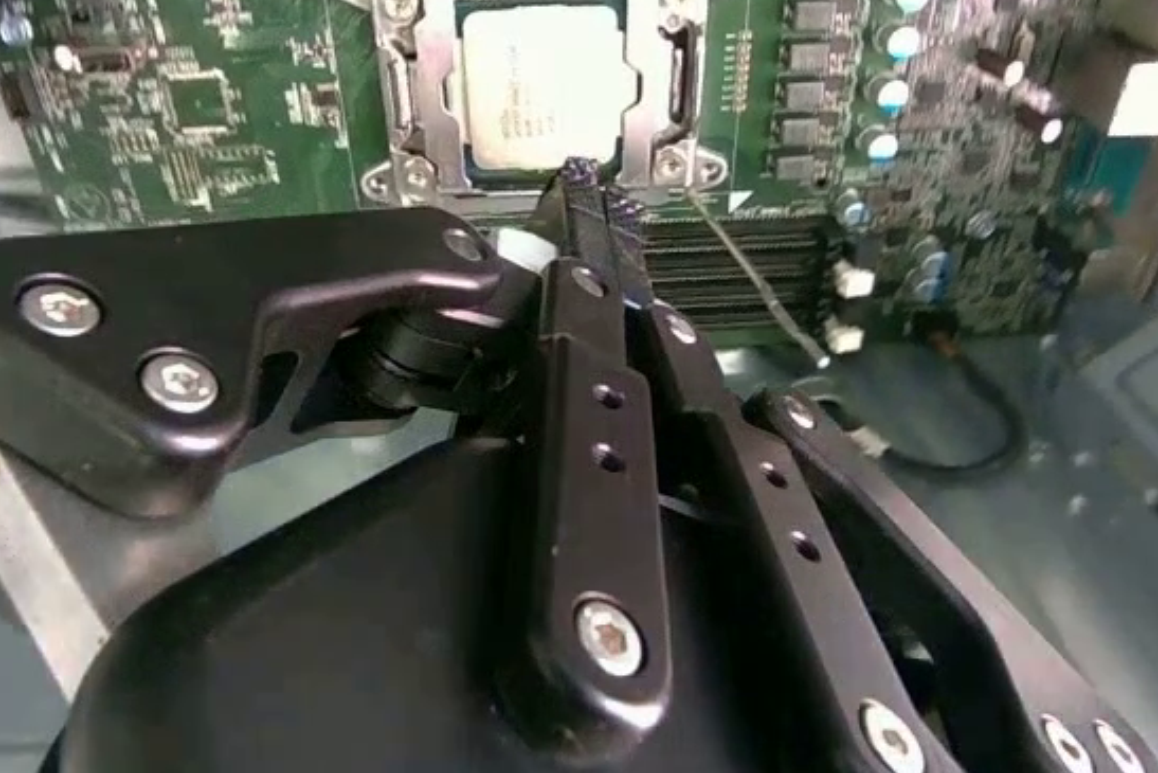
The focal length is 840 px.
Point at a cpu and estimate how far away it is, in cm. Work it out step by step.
Pixel: (543, 85)
Opposite edges: (453, 98), (631, 76)
Size in the image = √((631 − 453)² + (98 − 76)²) = 179 px
Real size ≈ 4.6 cm
Depth = focal length × real size ÷ size in the image = 840 × 4.6 ÷ 179 = 21.6 cm
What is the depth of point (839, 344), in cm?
24.6
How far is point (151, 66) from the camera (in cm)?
22.0
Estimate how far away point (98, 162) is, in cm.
23.5
